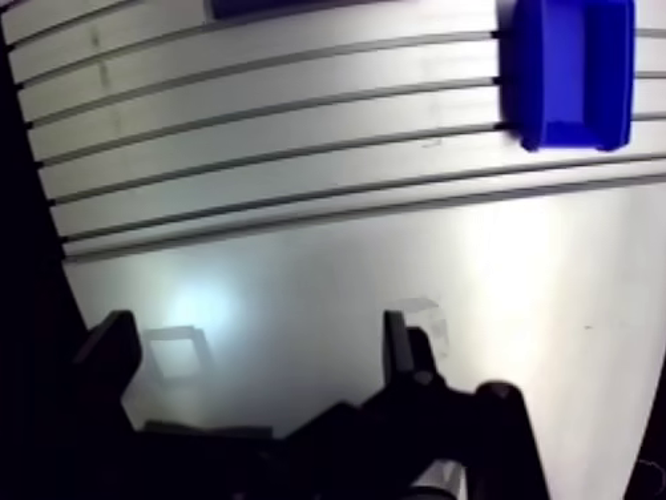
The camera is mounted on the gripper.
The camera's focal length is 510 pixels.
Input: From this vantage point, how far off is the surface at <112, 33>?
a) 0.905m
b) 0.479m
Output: b
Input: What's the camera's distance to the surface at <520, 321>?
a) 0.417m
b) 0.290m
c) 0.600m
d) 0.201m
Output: c
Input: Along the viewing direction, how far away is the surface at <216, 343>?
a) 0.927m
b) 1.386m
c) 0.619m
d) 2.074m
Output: c
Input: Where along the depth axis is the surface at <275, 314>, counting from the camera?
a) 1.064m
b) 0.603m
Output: b
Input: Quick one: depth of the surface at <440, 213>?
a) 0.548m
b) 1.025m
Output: a
